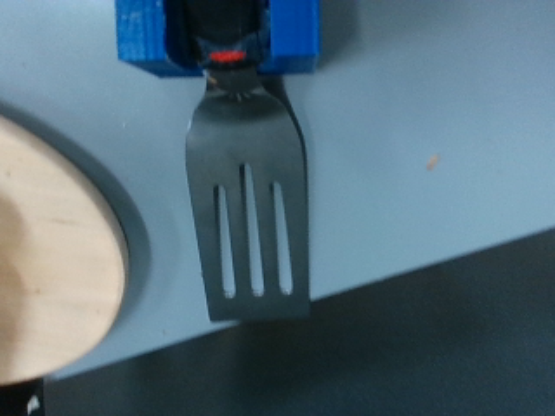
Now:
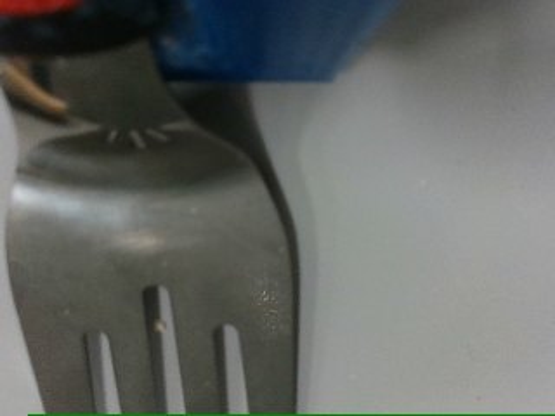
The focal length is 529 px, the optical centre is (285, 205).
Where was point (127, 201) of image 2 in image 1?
[232, 125]
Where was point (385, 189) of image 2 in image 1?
[341, 126]
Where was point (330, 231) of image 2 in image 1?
[316, 145]
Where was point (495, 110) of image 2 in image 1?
[387, 93]
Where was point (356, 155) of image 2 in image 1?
[328, 110]
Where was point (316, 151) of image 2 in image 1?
[311, 108]
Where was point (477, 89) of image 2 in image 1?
[380, 83]
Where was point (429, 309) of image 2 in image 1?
[361, 185]
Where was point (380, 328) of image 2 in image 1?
[338, 193]
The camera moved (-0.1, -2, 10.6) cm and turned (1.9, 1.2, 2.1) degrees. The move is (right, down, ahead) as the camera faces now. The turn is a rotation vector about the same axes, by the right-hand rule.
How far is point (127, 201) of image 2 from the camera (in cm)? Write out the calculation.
Same point in image 1: (232, 125)
Lens distortion: small
Corrected for the turn = (232, 125) rotated by (-1.9, -1.2, -2.1) degrees = (218, 145)
Disparity in x = 218 − 127 = 91 px
Pixels from centre = 218 − 285 = -67 px
Depth = (focal length × move right − pixels from centre × move ahead) ÷ disparity = (529 × (-0.1) − (-67) × 10.6) ÷ 91 = (-52.9 − (-710.2)) ÷ 91 = 657.3 ÷ 91 = 7.2 cm
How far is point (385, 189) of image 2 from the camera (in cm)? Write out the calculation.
Same point in image 1: (341, 126)
Lens distortion: small
Corrected for the turn = (341, 126) rotated by (-1.9, -1.2, -2.1) degrees = (327, 142)
Disparity in x = 327 − 385 = -58 px
Pixels from centre = 327 − 285 = 42 px
Depth = (focal length × move right − pixels from centre × move ahead) ÷ disparity = (529 × (-0.1) − 42 × 10.6) ÷ (-58) = (-52.9 − 445.2) ÷ (-58) = -498.1 ÷ (-58) = 8.6 cm
